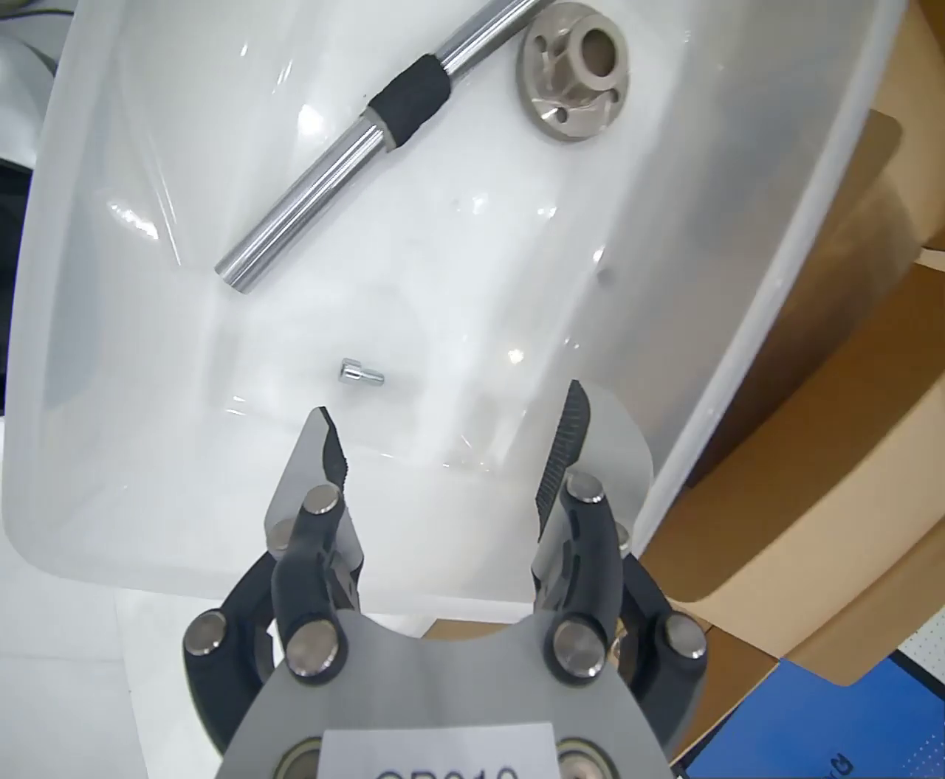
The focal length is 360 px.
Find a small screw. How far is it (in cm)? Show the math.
Pixel: (359, 372)
Endpoints: (340, 369), (384, 377)
Size in pixels = √((384 − 340)² + (377 − 369)²) = 45 px
Actual size ≈ 2.2 cm
Depth = focal length × actual size ÷ size in pixels = 360 × 2.2 ÷ 45 = 17.6 cm
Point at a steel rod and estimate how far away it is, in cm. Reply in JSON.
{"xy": [297, 214], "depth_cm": 15.5}
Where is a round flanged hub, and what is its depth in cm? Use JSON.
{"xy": [575, 66], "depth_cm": 14.7}
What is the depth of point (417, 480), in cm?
21.3
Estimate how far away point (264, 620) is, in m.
0.074
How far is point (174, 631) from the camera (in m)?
0.207
